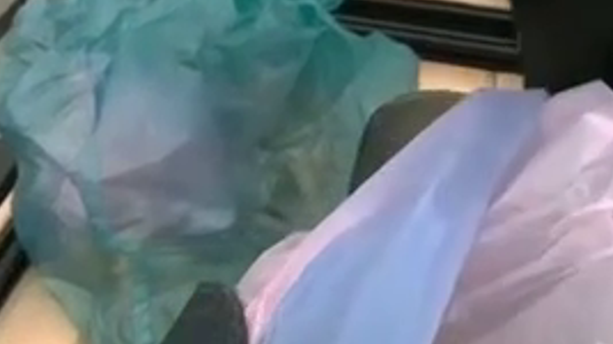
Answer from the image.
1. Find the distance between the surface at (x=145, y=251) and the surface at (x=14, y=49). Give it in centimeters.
Approximately 16.3 centimeters
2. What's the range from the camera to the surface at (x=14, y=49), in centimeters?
Approximately 44.4 centimeters
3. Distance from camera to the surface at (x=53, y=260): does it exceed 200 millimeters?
Yes
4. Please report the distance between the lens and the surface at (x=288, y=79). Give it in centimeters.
Approximately 40.3 centimeters
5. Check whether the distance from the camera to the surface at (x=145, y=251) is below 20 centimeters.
No
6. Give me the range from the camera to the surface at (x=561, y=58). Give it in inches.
Approximately 8.8 inches
